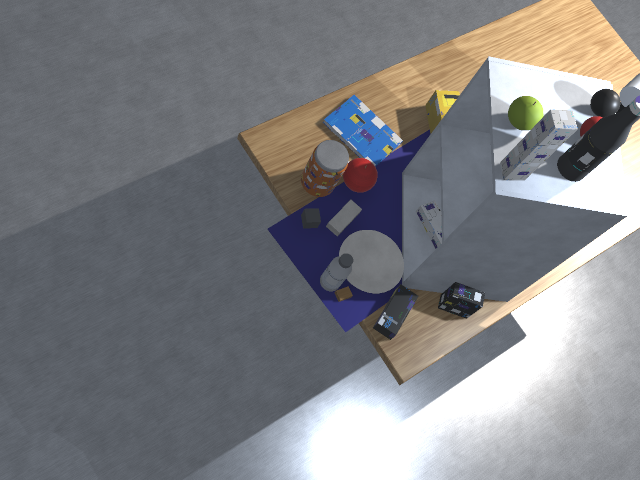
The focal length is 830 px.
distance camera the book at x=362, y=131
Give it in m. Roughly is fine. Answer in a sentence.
The camera is 2.1 m from the book at x=362, y=131.
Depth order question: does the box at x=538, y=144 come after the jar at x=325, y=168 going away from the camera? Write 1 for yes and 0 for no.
0
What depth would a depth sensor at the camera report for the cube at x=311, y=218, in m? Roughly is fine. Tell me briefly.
Estimated at 1.9 m.
